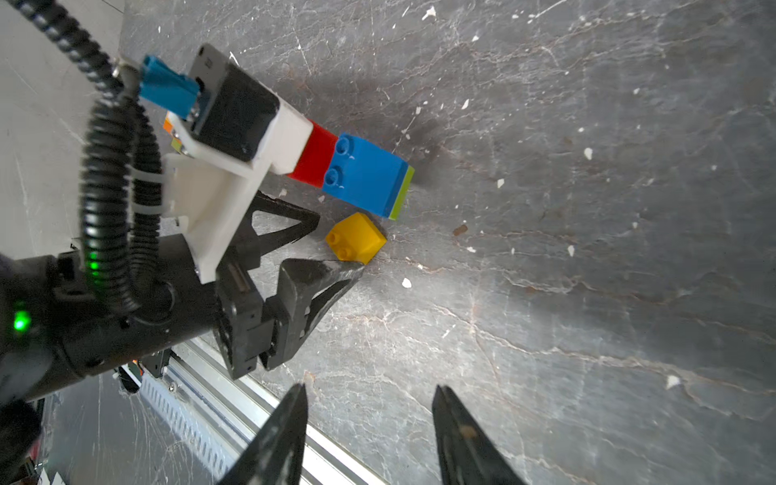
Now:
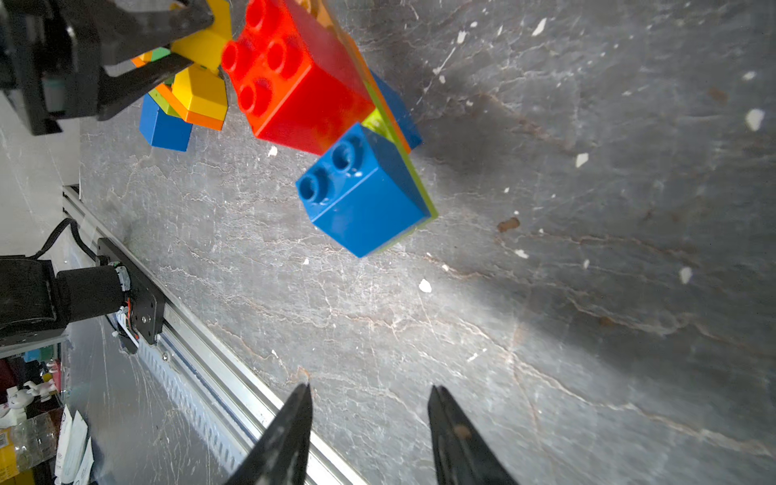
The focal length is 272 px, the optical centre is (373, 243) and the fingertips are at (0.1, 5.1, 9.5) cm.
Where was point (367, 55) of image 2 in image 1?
[355, 122]
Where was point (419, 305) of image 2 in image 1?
[403, 299]
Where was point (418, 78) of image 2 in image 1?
[392, 136]
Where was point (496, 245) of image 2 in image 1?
[454, 245]
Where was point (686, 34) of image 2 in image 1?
[545, 108]
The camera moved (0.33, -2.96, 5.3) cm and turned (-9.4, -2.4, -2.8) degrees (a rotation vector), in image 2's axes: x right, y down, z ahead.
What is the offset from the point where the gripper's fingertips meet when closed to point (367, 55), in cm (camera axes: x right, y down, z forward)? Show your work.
Same point in image 1: (355, 122)
Lens distortion: small
With the camera's turn undone = (355, 122) rotated by (9.4, 2.4, 2.8) degrees = (373, 63)
Parallax in y = 63 - 55 = 8 px, too small to triangulate
Estimated depth ≈ 17.7 cm
Right of the camera ≈ -0.4 cm
Down from the camera ≈ -11.4 cm
Offset = (right, down, depth) - fingertips = (-0.4, -11.4, 17.7) - (0.1, 5.1, 9.5) = (-0.5, -16.5, 8.2) cm
Between the fingers? no
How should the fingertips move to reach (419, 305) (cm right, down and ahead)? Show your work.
Same point in image 1: (403, 299)
Lens distortion: small
With the camera's turn undone = (403, 299) rotated by (9.4, 2.4, 2.8) degrees = (412, 255)
Parallax in y = 255 - 305 = -50 px
Pixels from centre = 255 - 243 = 12 px
Depth = (focal length * move down - pixels from centre * move ahead) / parallax = (272 * (-2.96) - 12 * 5.3) / (-50) = (-805.12 - 63.6) / (-50) = -868.72 / (-50) = 17.4 cm
Right of the camera ≈ 2.9 cm
Down from the camera ≈ 3.7 cm
Offset = (right, down, depth) - fingertips = (2.9, 3.7, 17.4) - (0.1, 5.1, 9.5) = (2.8, -1.4, 7.9) cm
Between the fingers? no
